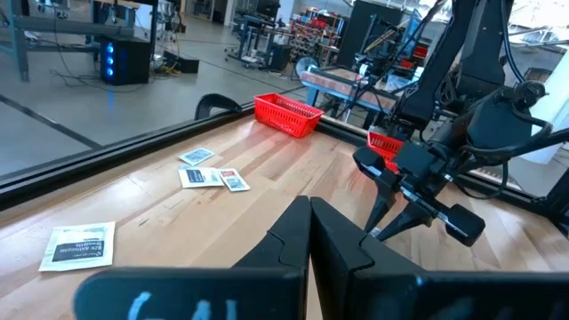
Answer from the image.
Relative to the gripper, the dark label located at (80,250) is on the left.
Along the tool axis, the dark label located at (80,250) sits beyond the tool tip by 117 mm.
In the gripper frame, the dark label located at (80,250)'s up/down displacement from the approach line is 106 mm down.
